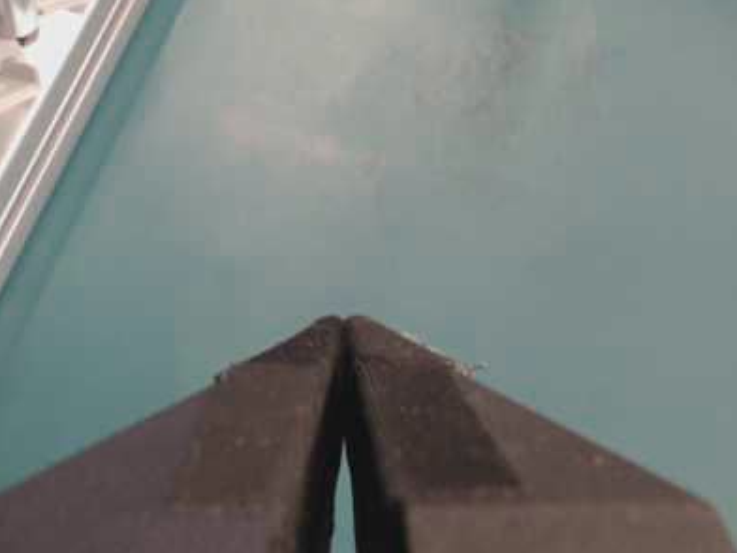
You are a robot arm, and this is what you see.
what depth is point (450,170) at -> That's 0.301m.
Determine the distance from point (544,64) to point (164,548). -> Roughly 0.266m.
what's the real distance point (46,113) to point (450,170) -> Approximately 0.099m.
Depth reading at point (164,548)? -> It's about 0.075m away.
Tell me if point (205,249) is nearer to the camera than 0.11m. True or false? -> false
Please tell me the depth of point (418,4) as seen from the camera. -> That's 0.330m.
In the actual world, point (418,4) is how far from point (143,134)? -> I get 0.086m.
Are the camera and point (544,64) separated by more than 0.4m? True or false? -> false
